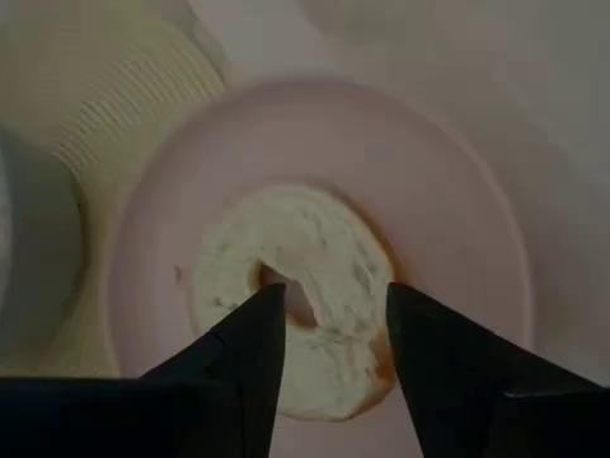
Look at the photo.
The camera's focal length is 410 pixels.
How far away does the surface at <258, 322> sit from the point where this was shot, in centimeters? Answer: about 7.9cm
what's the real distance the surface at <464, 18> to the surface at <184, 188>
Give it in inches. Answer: about 6.4in
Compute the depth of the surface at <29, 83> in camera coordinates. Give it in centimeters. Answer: about 29.8cm
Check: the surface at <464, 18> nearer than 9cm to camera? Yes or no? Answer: no
